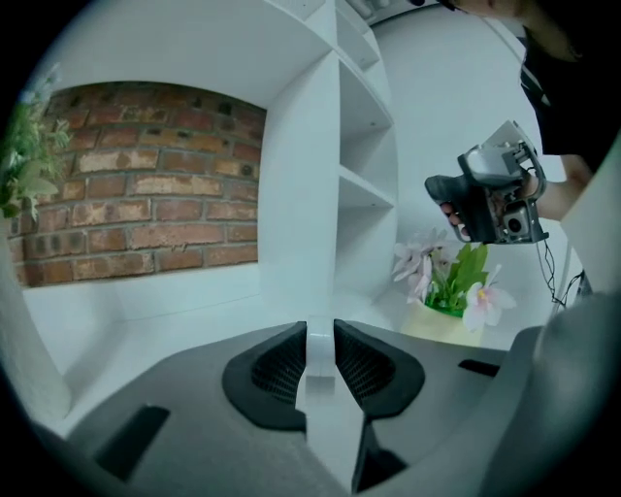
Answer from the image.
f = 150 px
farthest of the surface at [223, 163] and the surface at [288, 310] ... the surface at [223, 163]
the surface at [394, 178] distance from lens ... 34.6 cm
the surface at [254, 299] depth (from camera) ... 32.6 cm
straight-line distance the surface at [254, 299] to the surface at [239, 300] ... 3.7 cm
